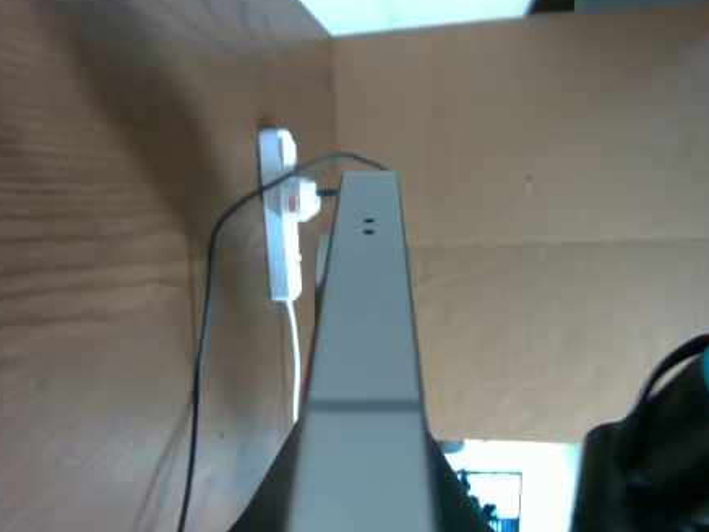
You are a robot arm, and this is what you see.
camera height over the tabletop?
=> approximately 22.7 cm
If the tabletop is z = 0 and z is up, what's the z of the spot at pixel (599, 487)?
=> approximately 29.1 cm
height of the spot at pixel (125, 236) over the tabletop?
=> approximately 0.0 cm
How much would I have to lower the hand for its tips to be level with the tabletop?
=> approximately 21.0 cm
